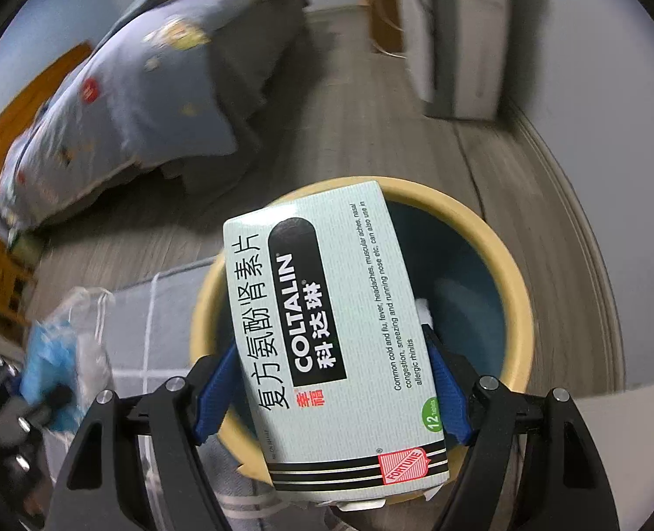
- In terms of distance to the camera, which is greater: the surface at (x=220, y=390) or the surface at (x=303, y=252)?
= surface at (x=303, y=252)
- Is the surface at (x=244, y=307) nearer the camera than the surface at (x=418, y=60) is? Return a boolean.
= true
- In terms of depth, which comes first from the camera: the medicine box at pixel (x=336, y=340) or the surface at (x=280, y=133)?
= medicine box at pixel (x=336, y=340)
